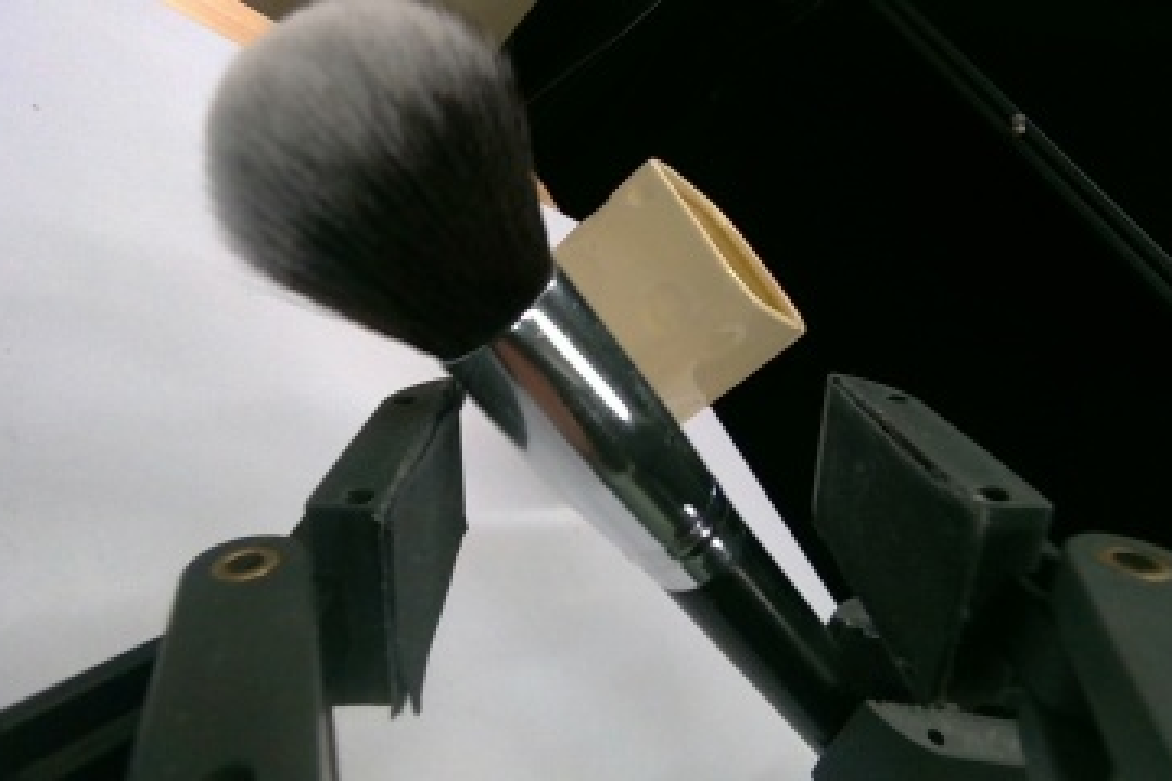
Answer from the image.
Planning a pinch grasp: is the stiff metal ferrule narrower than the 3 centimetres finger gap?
Yes
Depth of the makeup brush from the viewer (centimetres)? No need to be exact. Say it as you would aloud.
Seven centimetres
